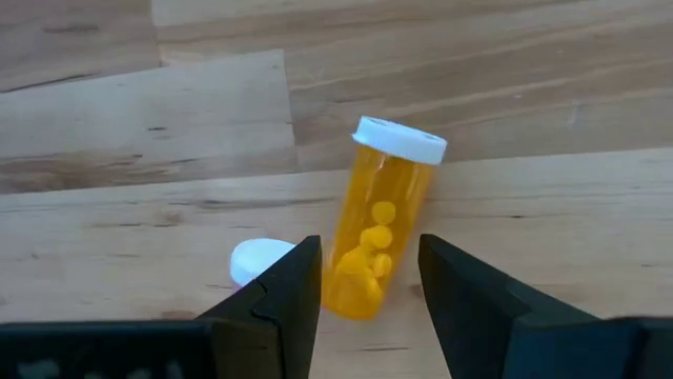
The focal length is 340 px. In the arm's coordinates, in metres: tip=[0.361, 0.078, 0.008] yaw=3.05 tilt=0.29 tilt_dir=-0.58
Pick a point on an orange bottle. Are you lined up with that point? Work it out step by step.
Orange bottle: at (375, 237)
Spot straight below the gripper: (376, 247)
Error right in the image: about 0.001 m
Error up in the image: about 0.005 m
Image right, in the arm's axes = (cos(yaw), sin(yaw)) = (cos(3.05), sin(3.05)) = (-0.996, 0.091)
Image up, in the arm's axes = (-sin(yaw), cos(yaw)) = (-0.091, -0.996)
Move = error right * image right + error up * image up = 0.001 * (-0.996, 0.091) + 0.005 * (-0.091, -0.996) = (-0.001, -0.005) m
Target = tip + move = (0.361, 0.078) + (-0.001, -0.005) = (0.360, 0.073) m
Length of the move = sqrt((-0.001)^2 + (-0.005)^2) = 0.005 m
Lined up (within 0.02 m)? 0.005 < 0.02, so yes
